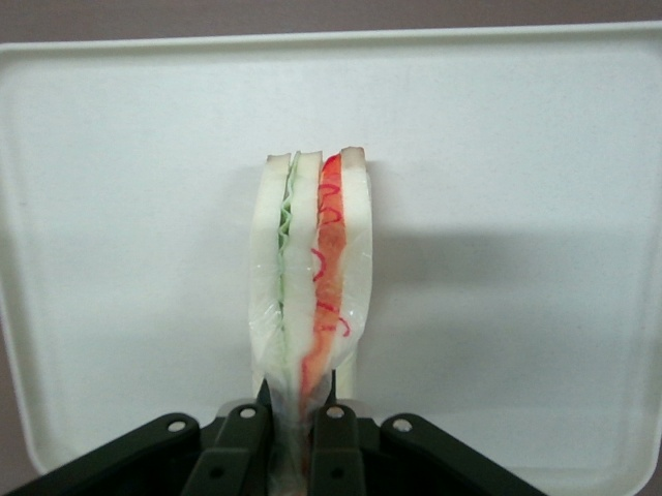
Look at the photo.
Pixel 44,409 is how far from the camera? Answer in inches. Tell me briefly.
From the viewpoint of this photo, pixel 44,409 is 10.1 inches away.
Pixel 106,216 is how far from the camera? Answer in inches. Tell me briefly.
From the viewpoint of this photo, pixel 106,216 is 9.0 inches away.
Pixel 40,367 is how far from the camera? Answer in inches. Tell me briefly.
From the viewpoint of this photo, pixel 40,367 is 9.9 inches away.
